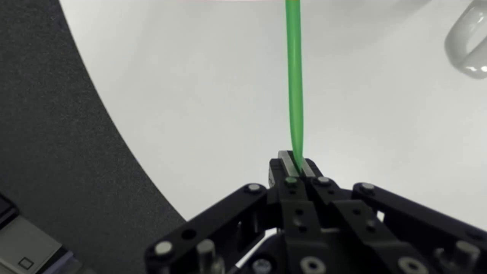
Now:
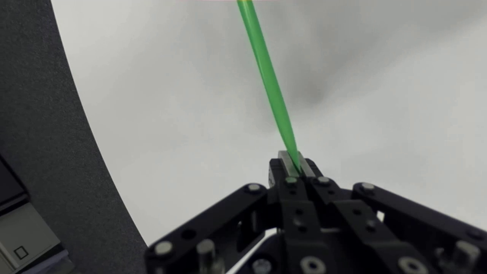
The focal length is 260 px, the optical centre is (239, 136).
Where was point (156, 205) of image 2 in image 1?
[187, 183]
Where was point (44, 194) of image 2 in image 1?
[34, 204]
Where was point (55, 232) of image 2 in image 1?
[55, 237]
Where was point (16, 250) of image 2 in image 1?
[20, 262]
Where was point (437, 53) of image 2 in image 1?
[359, 61]
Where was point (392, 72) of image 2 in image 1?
[337, 73]
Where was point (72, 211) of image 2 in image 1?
[68, 214]
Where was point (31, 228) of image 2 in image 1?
[29, 239]
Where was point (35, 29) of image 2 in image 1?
out of view
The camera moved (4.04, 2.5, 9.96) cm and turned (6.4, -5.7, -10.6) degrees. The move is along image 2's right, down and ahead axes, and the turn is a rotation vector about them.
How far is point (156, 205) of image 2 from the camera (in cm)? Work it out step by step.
In image 1: (187, 183)
Lens distortion: small
Without the rotation = (187, 183) rotated by (-6.4, 5.7, 10.6) degrees = (202, 204)
Shift in x = 202 - 156 = 46 px
Pixels from centre = 202 - 239 = -37 px
Depth = (focal length * move right - pixels from centre * move ahead) / shift = (260 * 4.04 - (-37) * 9.96) / 46 = (1050.4 - (-368.52)) / 46 = 1418.92 / 46 = 30.8 cm
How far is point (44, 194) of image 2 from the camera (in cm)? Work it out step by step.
In image 1: (34, 204)
Lens distortion: small
Without the rotation = (34, 204) rotated by (-6.4, 5.7, 10.6) degrees = (57, 194)
Shift in x = 57 - 44 = 13 px
Pixels from centre = 57 - 239 = -182 px
Depth = (focal length * move right - pixels from centre * move ahead) / shift = (260 * 4.04 - (-182) * 9.96) / 13 = (1050.4 - (-1812.72)) / 13 = 2863.12 / 13 = 220.2 cm
